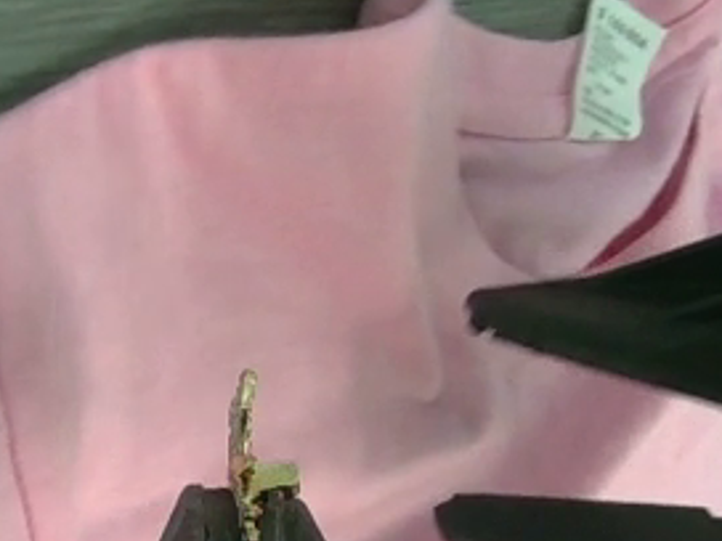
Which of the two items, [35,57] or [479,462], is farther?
[479,462]

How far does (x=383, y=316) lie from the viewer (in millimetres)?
237

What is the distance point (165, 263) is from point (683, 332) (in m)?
0.09

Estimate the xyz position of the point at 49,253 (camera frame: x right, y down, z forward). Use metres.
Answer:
(-0.053, -0.003, 0.175)

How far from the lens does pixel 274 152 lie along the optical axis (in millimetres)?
206

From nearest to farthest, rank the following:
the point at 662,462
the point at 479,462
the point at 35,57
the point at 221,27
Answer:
1. the point at 35,57
2. the point at 221,27
3. the point at 479,462
4. the point at 662,462

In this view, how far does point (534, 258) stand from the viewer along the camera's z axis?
28.0cm

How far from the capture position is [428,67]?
22.1 centimetres

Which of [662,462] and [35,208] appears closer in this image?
[35,208]

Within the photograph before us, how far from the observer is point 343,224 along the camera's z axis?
0.22m

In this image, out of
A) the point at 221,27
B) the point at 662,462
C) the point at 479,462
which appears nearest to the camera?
the point at 221,27

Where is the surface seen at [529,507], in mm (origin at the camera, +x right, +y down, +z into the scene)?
(38, 54, 235)

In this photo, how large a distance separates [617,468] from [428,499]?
77 millimetres

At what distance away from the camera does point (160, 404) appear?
0.20m

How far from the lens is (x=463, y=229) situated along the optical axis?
0.825 ft

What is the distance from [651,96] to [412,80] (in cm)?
11.6

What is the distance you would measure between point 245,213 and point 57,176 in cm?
4.3

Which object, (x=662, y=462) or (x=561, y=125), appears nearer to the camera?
(x=561, y=125)

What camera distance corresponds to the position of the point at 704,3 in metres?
0.32

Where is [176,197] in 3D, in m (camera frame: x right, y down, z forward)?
(-0.034, -0.013, 0.194)

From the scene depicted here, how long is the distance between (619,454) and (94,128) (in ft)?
0.64

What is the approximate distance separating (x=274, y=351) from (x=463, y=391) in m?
0.07

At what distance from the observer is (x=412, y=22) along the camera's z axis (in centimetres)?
21.3
